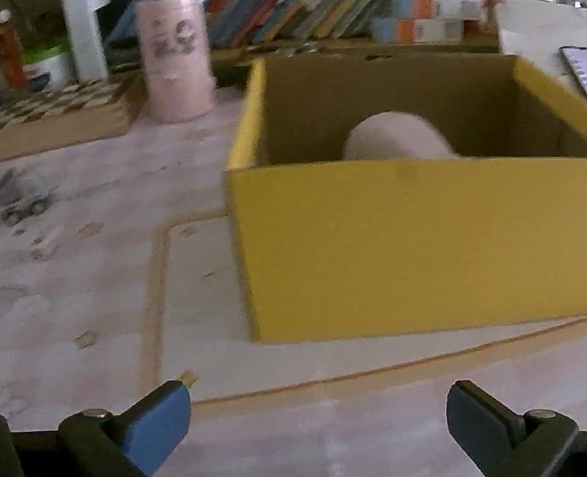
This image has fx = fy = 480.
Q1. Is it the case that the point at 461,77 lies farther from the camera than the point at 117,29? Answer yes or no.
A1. No.

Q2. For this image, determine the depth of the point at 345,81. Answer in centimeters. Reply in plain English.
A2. The range from the camera to the point at 345,81 is 40.2 cm.

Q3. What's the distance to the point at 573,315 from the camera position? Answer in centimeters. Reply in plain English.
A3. Seen from the camera, the point at 573,315 lies at a depth of 28.4 cm.

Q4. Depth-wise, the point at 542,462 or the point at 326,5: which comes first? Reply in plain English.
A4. Of the point at 326,5 and the point at 542,462, the one nearer the lens is the point at 542,462.

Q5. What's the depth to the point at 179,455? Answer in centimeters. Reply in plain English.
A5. From the viewpoint of this photo, the point at 179,455 is 24.0 cm away.

